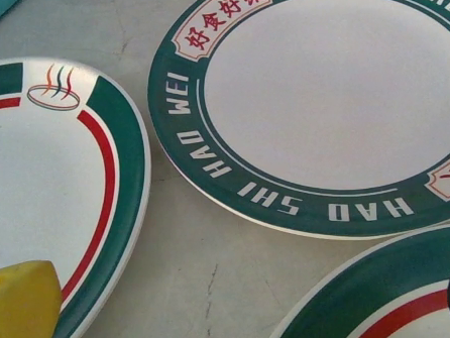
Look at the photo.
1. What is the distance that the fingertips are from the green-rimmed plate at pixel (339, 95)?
About 12.1 centimeters
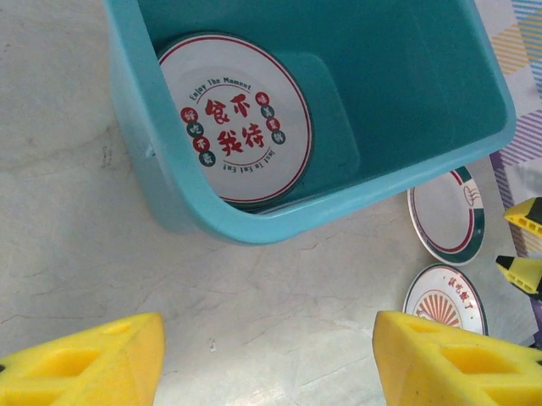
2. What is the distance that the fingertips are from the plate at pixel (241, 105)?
About 28.4 centimeters
